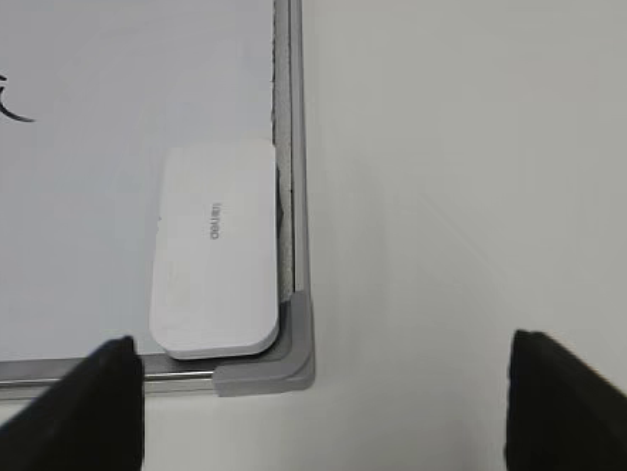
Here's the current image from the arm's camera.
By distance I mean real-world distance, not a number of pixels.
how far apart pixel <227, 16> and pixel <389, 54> 121 millimetres
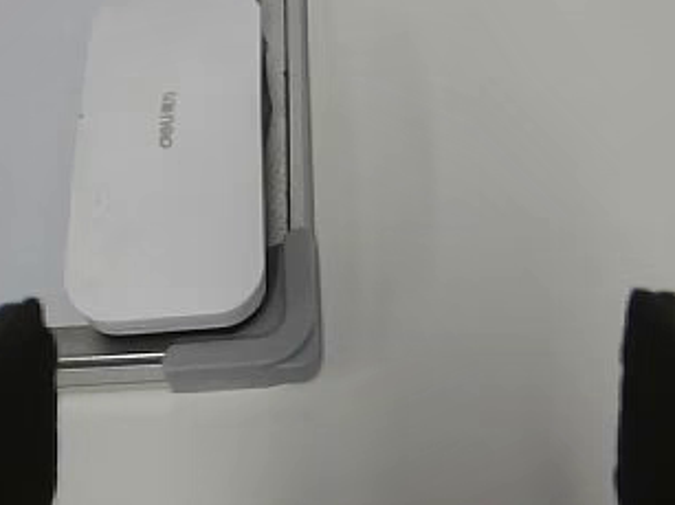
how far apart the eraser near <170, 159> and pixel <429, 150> 95 millimetres
